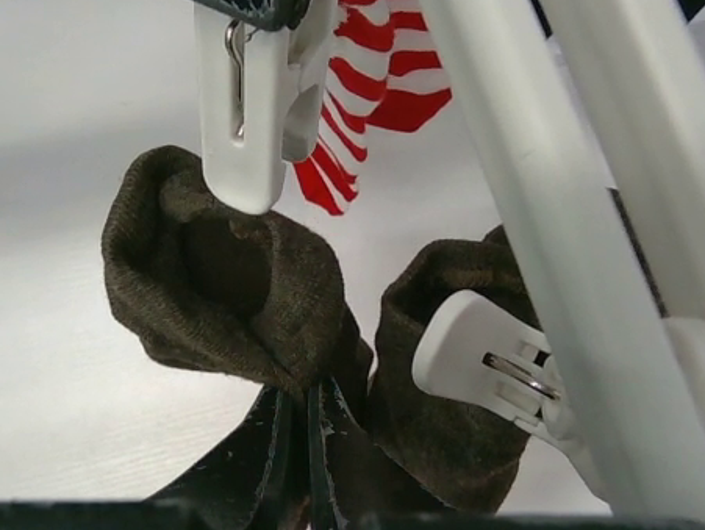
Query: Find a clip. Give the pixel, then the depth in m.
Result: <258, 94>, 0.096 meters
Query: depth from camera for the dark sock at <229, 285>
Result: 0.133 meters
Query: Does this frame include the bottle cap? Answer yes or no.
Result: no
